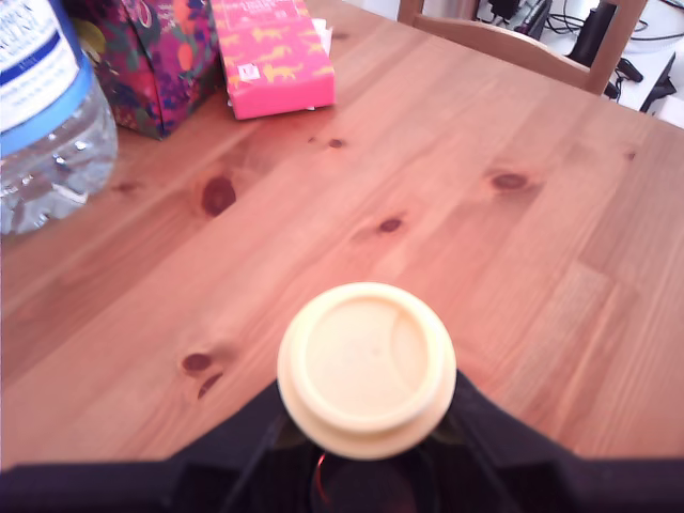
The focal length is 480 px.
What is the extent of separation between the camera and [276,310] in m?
0.316

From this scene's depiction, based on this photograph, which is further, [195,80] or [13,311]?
[195,80]

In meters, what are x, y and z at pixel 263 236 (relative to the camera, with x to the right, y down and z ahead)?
(-0.060, -0.018, 0.353)

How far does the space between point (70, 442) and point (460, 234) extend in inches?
10.99

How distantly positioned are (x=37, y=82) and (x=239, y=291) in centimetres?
17.2

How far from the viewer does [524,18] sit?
1.068 meters

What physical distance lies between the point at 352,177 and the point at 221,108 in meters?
0.147

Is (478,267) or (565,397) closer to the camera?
(565,397)

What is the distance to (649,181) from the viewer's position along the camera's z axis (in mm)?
390

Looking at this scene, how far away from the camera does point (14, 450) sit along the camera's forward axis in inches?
10.34

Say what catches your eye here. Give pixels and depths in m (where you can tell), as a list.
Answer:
- cream capsule (367, 366): 0.101 m
- patterned box (160, 52): 0.370 m
- pink box (274, 52): 0.434 m
- water bottle (44, 107)

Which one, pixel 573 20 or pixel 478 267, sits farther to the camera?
pixel 573 20

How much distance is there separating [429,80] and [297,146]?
0.156m

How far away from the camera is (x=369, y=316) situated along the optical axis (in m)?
0.108

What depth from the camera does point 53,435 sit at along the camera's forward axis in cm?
26.8

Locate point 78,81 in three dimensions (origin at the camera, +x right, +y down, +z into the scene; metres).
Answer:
(-0.174, -0.117, 0.317)

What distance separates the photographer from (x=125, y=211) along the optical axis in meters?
0.366

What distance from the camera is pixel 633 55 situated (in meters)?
1.105
